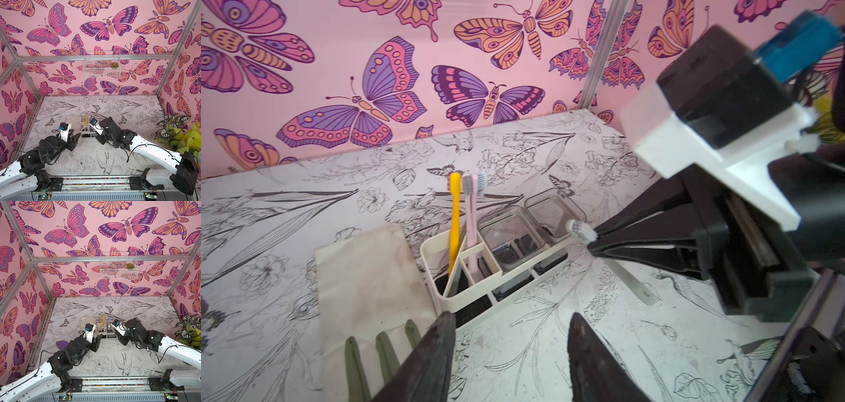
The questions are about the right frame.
Question for the scene: gripper goes 20 cm ahead in its facing direction — is the yellow brush located at x=455, y=215 still beyond it? (yes/no)
No

Does the yellow brush located at x=455, y=215 lie on the left-hand or right-hand side of the gripper?
left

so is the holder located at x=468, y=302 left of the tool tip or what
(yes/no)
Yes

The holder located at x=468, y=302 — how far ahead of the fingertips along the approach axis, in cm? Digits only.
11.3

